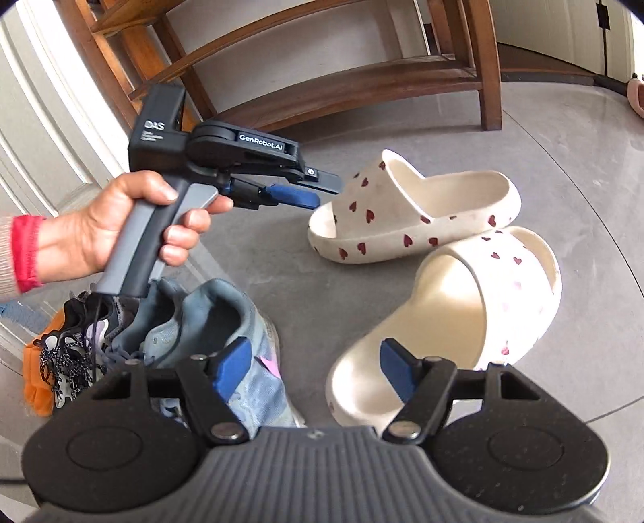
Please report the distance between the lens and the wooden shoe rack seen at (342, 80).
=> 56.3 cm
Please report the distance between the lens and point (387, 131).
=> 54.6 cm
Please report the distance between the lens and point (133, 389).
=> 6.3 cm
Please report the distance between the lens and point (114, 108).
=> 43.7 cm
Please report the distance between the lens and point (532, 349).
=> 21.8 cm
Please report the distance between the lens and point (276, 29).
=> 57.8 cm
